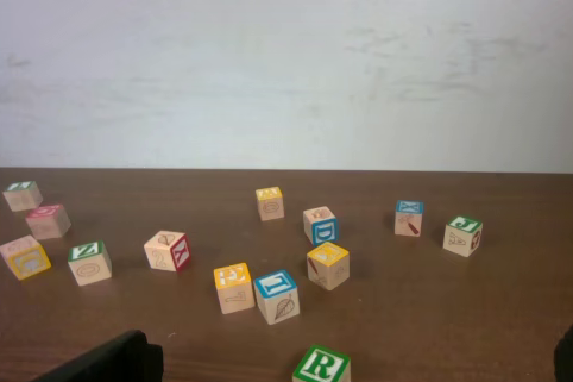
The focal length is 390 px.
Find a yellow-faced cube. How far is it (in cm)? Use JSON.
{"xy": [23, 251], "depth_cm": 39.3}
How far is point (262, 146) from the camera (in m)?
0.627
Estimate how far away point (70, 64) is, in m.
0.583
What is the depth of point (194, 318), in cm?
34.4
